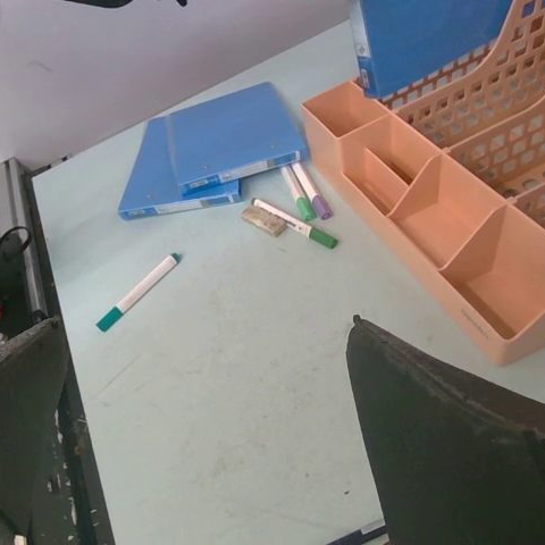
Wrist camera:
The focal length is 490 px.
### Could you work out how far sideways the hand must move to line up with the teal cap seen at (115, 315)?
left: 4.1 inches

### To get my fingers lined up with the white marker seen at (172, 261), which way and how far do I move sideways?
left: 1.7 inches

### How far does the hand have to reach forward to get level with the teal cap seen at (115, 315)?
approximately 8.9 inches

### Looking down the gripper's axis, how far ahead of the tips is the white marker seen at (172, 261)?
approximately 11.3 inches

